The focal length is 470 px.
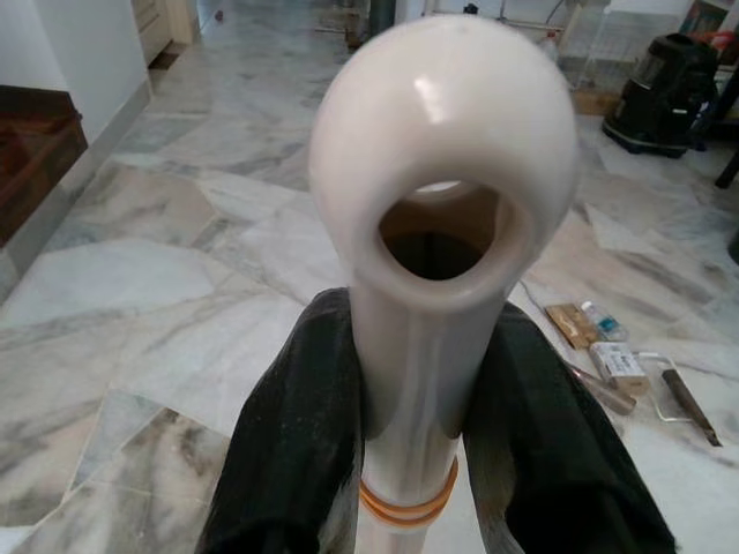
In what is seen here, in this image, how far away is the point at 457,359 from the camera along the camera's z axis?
6.6 cm

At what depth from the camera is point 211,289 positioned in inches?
45.31

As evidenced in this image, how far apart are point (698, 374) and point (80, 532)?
4.221 ft

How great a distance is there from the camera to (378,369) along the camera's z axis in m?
0.071

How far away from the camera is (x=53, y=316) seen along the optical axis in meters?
1.044

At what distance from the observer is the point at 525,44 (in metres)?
0.063

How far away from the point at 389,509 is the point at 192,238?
1.294 metres

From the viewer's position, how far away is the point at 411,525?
113 mm

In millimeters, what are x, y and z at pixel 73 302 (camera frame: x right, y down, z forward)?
(-692, 64, 1081)

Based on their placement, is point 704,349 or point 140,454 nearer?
point 140,454

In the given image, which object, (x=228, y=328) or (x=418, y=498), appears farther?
(x=228, y=328)

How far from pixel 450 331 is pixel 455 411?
22mm

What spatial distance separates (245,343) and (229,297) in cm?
15.3

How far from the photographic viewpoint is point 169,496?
79.7 centimetres

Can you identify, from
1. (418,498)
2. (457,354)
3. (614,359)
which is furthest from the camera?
(614,359)

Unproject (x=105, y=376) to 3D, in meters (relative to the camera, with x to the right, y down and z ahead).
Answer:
(-0.541, 0.205, 0.946)

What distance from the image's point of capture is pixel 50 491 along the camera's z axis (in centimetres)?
78.8
